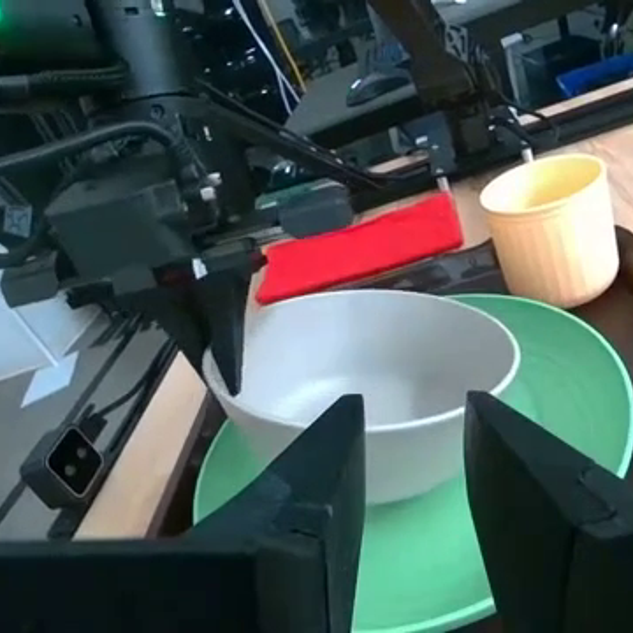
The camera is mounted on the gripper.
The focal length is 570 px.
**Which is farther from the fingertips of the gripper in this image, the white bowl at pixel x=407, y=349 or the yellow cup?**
yellow cup

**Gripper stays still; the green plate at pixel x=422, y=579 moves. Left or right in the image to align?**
left

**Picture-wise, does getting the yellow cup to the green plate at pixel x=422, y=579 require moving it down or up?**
down

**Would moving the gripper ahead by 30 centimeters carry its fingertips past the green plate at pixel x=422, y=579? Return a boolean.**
True

